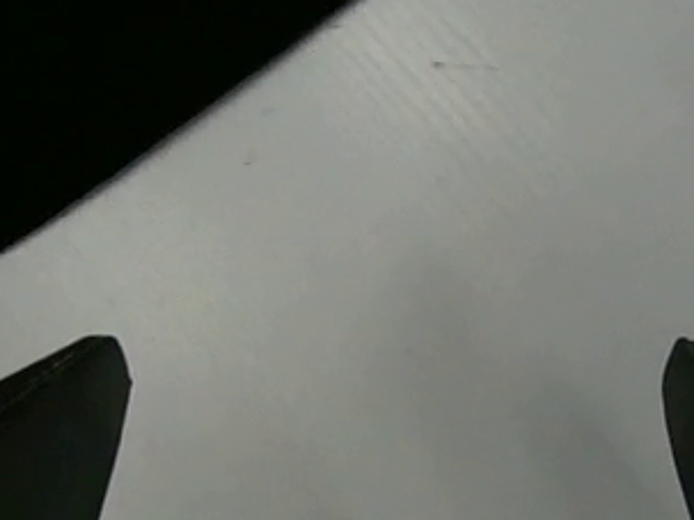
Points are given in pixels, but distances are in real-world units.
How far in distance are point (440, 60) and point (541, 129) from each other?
39mm

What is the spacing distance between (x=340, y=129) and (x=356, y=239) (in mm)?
36

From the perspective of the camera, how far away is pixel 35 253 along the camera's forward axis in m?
0.30

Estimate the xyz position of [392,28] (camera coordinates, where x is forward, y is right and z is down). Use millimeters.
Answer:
(287, 15, -74)

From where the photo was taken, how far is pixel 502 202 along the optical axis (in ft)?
0.94

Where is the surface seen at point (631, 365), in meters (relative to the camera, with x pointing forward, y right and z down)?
(0.286, 0.091, 0.034)

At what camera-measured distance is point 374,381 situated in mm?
293

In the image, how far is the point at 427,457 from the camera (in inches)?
11.51

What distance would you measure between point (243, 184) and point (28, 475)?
18.5 cm

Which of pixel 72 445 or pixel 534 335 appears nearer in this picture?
pixel 72 445

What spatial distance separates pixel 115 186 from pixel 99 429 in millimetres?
167

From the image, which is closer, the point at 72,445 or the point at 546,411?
the point at 72,445

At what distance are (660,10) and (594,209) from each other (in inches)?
2.63

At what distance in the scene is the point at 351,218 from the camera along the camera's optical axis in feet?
0.95

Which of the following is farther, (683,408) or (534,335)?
(534,335)

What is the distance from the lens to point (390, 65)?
11.34 inches

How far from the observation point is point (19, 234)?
30.0 centimetres

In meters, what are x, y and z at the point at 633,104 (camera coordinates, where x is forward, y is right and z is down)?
(0.282, 0.091, -0.050)

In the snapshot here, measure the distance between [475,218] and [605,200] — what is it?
1.65 inches

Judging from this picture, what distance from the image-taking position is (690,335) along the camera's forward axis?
28.4 cm

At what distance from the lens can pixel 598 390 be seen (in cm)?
28.7
